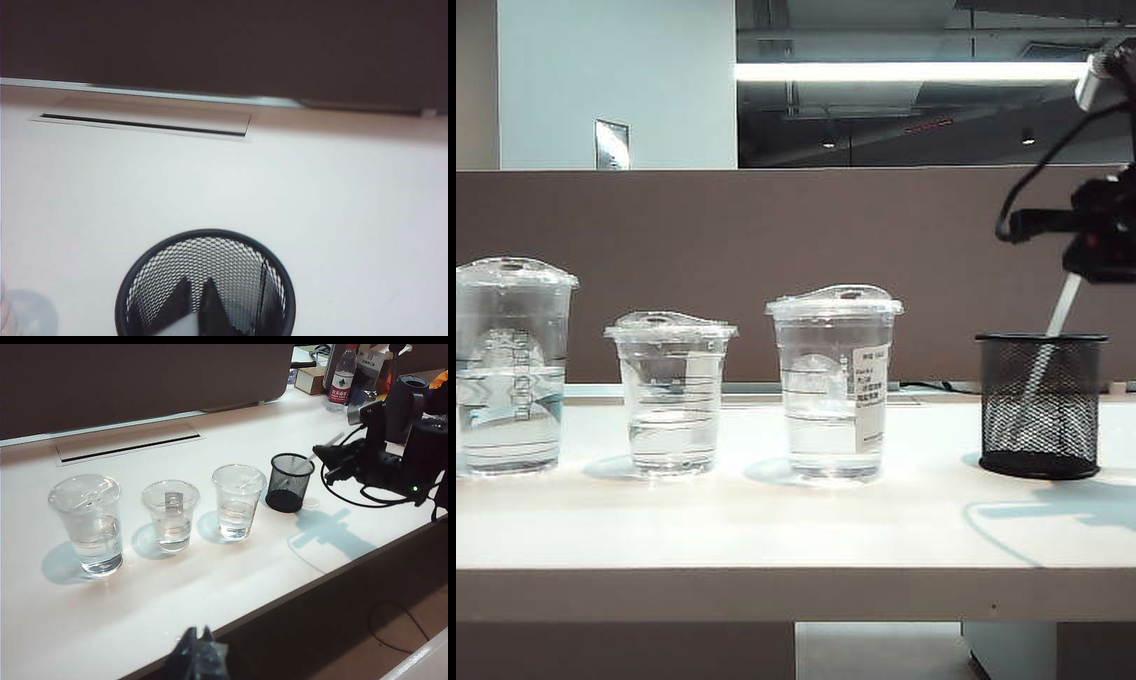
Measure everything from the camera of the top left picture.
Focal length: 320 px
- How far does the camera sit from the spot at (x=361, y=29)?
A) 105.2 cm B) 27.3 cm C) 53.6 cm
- C
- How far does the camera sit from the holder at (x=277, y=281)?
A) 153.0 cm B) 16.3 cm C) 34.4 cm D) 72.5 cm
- B
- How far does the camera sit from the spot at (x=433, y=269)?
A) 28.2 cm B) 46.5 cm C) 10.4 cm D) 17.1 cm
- A
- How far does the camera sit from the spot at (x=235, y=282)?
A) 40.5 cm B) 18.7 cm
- B
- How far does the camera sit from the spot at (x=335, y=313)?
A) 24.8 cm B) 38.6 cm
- A
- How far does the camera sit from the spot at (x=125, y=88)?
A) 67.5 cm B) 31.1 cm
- A
